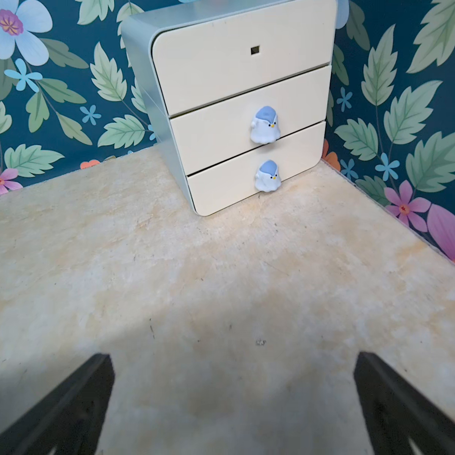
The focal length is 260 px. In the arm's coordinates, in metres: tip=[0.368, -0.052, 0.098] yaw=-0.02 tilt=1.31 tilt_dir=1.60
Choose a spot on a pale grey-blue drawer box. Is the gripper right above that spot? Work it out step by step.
Pale grey-blue drawer box: at (245, 103)
Going straight down, the gripper lands at: (250, 434)
Offset right in the picture: about 0.019 m
Offset up in the picture: about 0.200 m
Picture right, in the arm's axes = (cos(yaw), sin(yaw)) = (cos(-0.02), sin(-0.02)) = (1.000, -0.020)
Picture up, in the arm's axes = (-sin(yaw), cos(yaw)) = (0.020, 1.000)
Move = offset right * picture right + offset up * picture up = 0.019 * (1.000, -0.020) + 0.200 * (0.020, 1.000) = (0.023, 0.200) m
New position = tip + move = (0.368, -0.052) + (0.023, 0.200) = (0.391, 0.148) m
Distance to move = sqrt(0.023^2 + 0.200^2) = 0.201 m
Lined up (within 0.02 m)? 0.201 >= 0.02, so no
